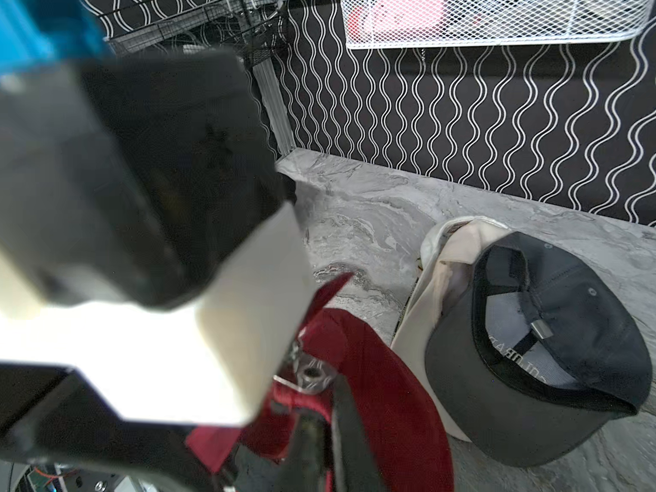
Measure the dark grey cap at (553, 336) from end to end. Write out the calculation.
Actual span ≈ 23.1 cm
Edges: (451, 417), (610, 292)
Span in pixels = √((610 − 451)² + (417 − 292)²) = 202 px
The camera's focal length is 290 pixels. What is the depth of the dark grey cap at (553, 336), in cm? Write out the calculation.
Depth = focal length × actual span / span in pixels = 290 × 23.1 / 202 = 33.2 cm
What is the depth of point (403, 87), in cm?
65.2
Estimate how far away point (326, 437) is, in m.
0.071
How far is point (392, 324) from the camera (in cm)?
47.3
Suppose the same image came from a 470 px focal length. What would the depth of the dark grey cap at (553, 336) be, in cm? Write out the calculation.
Depth = focal length × actual span / span in pixels = 470 × 23.1 / 202 = 53.7 cm
